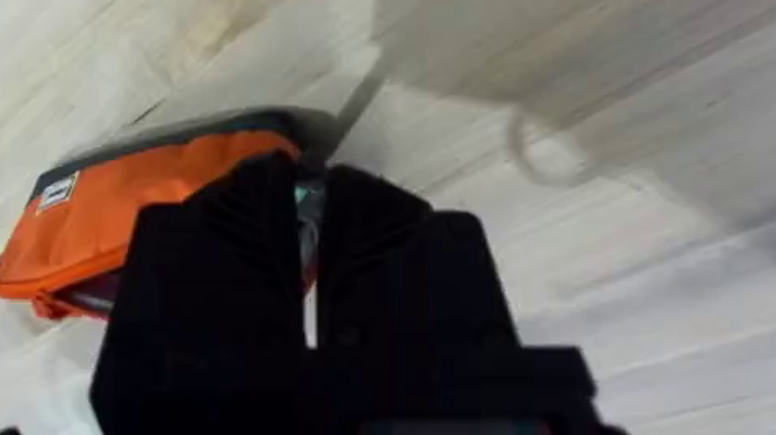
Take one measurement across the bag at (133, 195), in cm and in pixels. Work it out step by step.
True size ≈ 16.1 cm
Edges: (11, 298), (223, 121)
Size in the image = √((223 − 11)² + (298 − 121)²) = 276 px
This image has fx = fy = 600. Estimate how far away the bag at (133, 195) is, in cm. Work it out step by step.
Depth = focal length × true size / size in the image = 600 × 16.1 / 276 = 35.0 cm
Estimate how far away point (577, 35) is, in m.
0.281
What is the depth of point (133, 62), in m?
0.375
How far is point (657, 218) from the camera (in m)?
0.301
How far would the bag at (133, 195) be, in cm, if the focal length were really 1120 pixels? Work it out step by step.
Depth = focal length × true size / size in the image = 1120 × 16.1 / 276 = 65.3 cm
